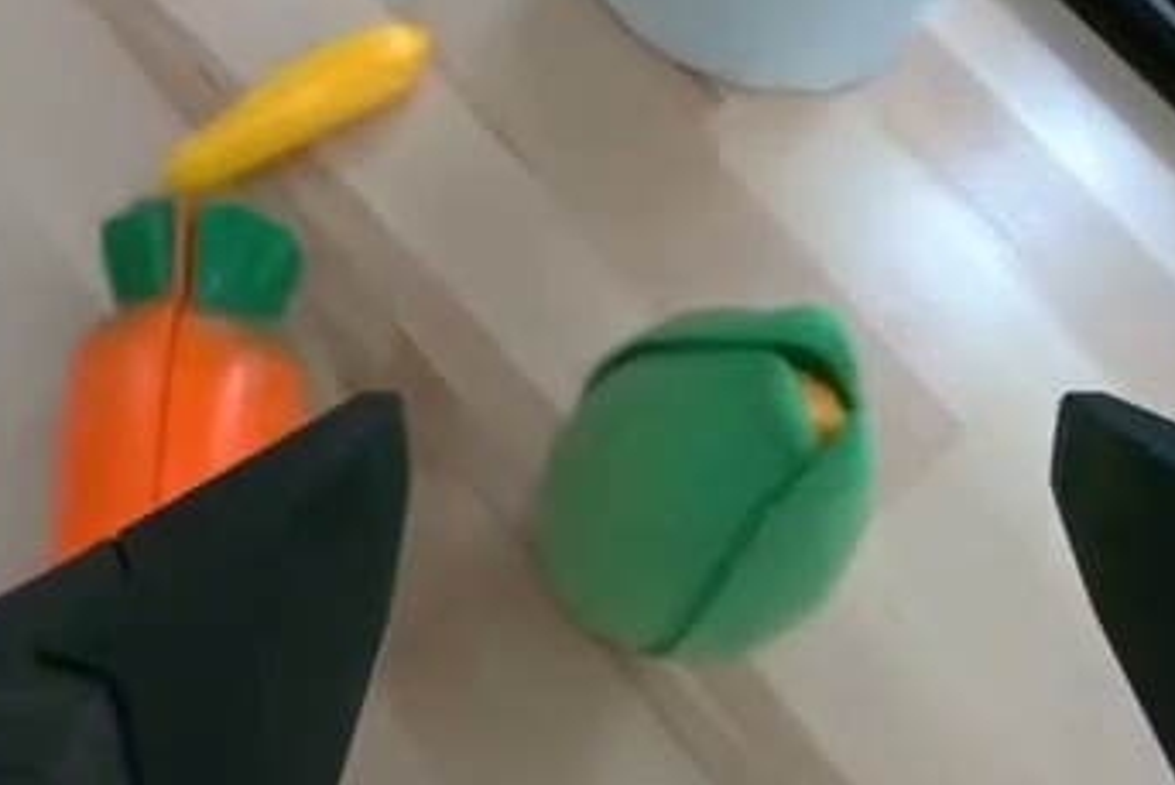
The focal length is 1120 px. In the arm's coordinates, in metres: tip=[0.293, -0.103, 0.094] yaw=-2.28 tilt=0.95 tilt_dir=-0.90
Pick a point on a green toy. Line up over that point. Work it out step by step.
Green toy: pixel (707, 488)
Spot straight below the gripper: (608, 615)
Error right in the image ≈ 0.006 m
Error up in the image ≈ 0.009 m
Image right, in the arm's axes = (cos(yaw), sin(yaw)) = (cos(-2.28), sin(-2.28)) = (-0.651, -0.759)
Image up, in the arm's axes = (-sin(yaw), cos(yaw)) = (0.759, -0.651)
Move = error right × image right + error up × image up = 0.006 × (-0.651, -0.759) + 0.009 × (0.759, -0.651) = (0.003, -0.010) m
Target = tip + move = (0.293, -0.103) + (0.003, -0.010) = (0.296, -0.113) m
Distance to move = √(0.003² + (-0.010)²) = 0.010 m
Lined up to begin with (within 0.02 m)? 0.010 < 0.02, so yes
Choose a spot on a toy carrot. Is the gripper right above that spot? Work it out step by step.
Toy carrot: pixel (190, 389)
Spot straight below the gripper: (608, 615)
Error right in the image ≈ -0.065 m
Error up in the image ≈ 0.028 m
Image right, in the arm's axes = (cos(yaw), sin(yaw)) = (cos(-2.28), sin(-2.28)) = (-0.651, -0.759)
Image up, in the arm's axes = (-sin(yaw), cos(yaw)) = (0.759, -0.651)
Move = error right × image right + error up × image up = -0.065 × (-0.651, -0.759) + 0.028 × (0.759, -0.651) = (0.064, 0.031) m
Target = tip + move = (0.293, -0.103) + (0.064, 0.031) = (0.357, -0.072) m
Distance to move = √(0.064² + 0.031²) = 0.071 m
Lined up (within 0.02 m)? 0.071 ≥ 0.02, so no
